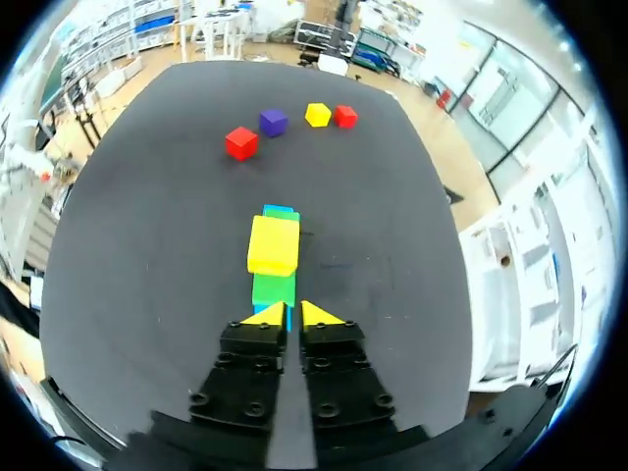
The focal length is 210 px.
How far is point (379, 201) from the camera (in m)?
0.28
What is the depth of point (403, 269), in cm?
24.0
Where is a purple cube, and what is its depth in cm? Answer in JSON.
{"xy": [273, 120], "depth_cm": 26.5}
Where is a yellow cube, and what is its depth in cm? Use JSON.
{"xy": [273, 245], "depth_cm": 12.3}
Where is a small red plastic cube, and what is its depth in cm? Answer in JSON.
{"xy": [240, 139], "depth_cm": 23.7}
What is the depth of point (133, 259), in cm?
17.1
